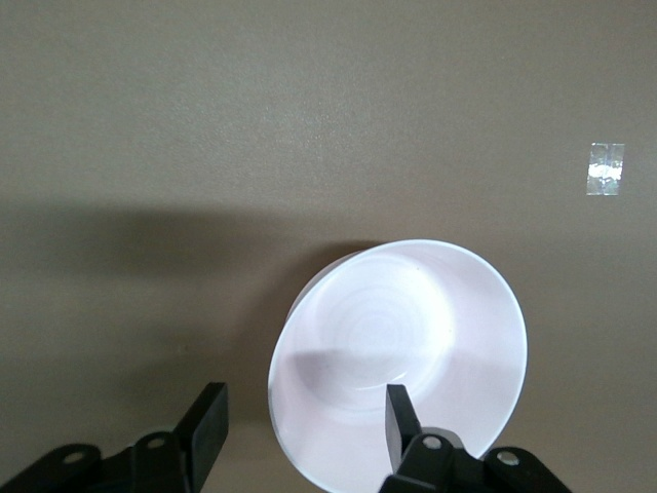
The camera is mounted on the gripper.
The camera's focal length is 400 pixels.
In the wrist camera view, aligning the jaws with the bowl at <399, 317> takes a move of 5cm to the right and 2cm up.
The bowl at <399, 317> sits 22cm from the camera.
